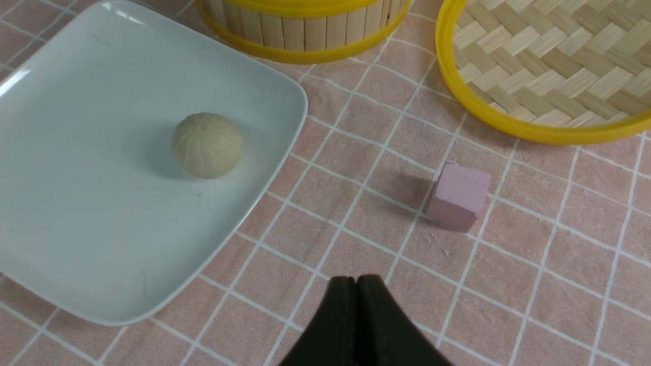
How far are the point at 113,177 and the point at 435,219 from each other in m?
0.254

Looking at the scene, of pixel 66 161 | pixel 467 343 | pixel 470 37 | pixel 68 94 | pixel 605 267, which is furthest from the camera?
pixel 470 37

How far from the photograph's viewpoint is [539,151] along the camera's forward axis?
0.388m

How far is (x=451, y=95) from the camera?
0.413m

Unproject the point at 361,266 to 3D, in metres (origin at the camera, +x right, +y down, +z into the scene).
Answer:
(0.020, 0.055, 0.339)

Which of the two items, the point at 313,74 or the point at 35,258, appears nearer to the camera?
the point at 35,258

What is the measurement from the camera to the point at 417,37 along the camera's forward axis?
446 mm

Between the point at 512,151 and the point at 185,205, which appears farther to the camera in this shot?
the point at 512,151

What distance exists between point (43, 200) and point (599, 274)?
0.420m

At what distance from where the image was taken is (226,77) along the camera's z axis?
410 mm

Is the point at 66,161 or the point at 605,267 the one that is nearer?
the point at 605,267

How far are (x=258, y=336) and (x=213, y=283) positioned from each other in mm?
50

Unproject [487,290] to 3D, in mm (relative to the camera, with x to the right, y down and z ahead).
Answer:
(109, 71, 332)

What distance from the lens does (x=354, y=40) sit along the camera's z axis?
0.419 metres

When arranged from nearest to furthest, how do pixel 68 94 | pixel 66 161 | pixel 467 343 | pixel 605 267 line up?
pixel 467 343
pixel 605 267
pixel 66 161
pixel 68 94

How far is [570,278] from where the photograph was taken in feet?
1.105

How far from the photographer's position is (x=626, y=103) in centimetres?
36.6

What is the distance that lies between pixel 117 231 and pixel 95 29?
0.675 ft

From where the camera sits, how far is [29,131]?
383mm

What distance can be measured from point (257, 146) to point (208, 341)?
0.155 m

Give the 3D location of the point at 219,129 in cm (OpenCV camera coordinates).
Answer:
(-8.6, -4.6, 34.3)

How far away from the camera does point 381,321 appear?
0.090 meters

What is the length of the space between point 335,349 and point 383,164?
0.304 m
